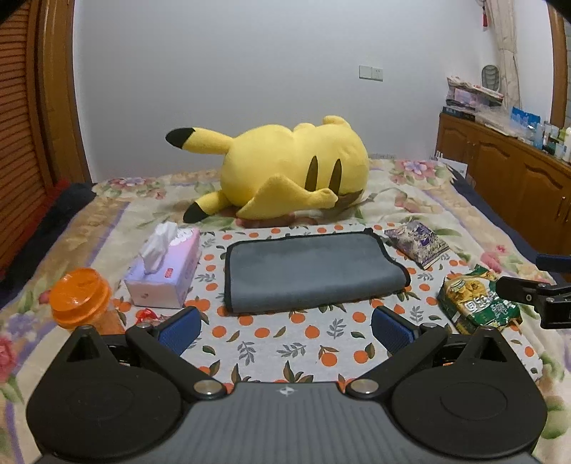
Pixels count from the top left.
Do you think the point at <130, 226> or the point at <464, 291> is closer to the camera?
point at <464, 291>
Do you think the point at <454, 317> or the point at <152, 170> is closer to the camera?
point at <454, 317>
Do you think the point at <319, 101> or the point at <494, 163> is closer to the camera?
point at <494, 163>
Need depth of the point at <263, 372> from the camera. Measure in inches. Just the number.
11.8
Between the point at <130, 226> and the point at <494, 163>, what's the distance, in inches? Just the number.
68.4
How distant is the point at <464, 291> from the point at <152, 170>, in inches? Just the number.
70.7
